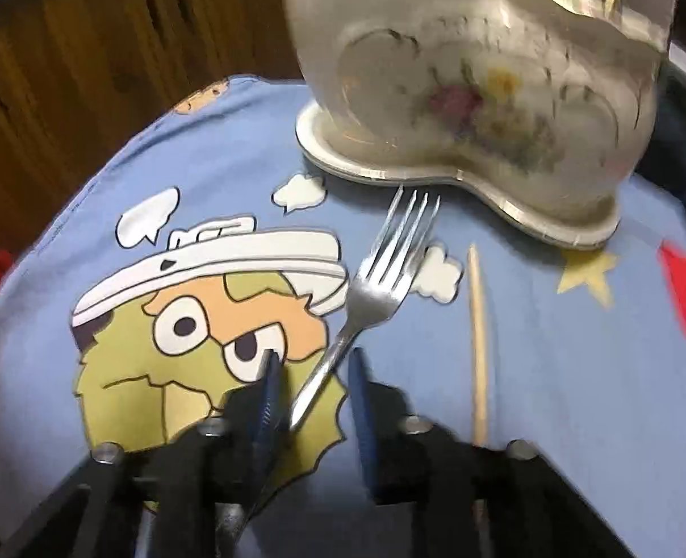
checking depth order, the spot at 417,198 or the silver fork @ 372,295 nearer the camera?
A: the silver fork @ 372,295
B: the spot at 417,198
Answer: A: the silver fork @ 372,295
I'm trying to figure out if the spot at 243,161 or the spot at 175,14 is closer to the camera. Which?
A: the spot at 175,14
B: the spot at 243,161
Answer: B: the spot at 243,161
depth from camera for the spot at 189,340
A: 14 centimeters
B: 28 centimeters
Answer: A: 14 centimeters
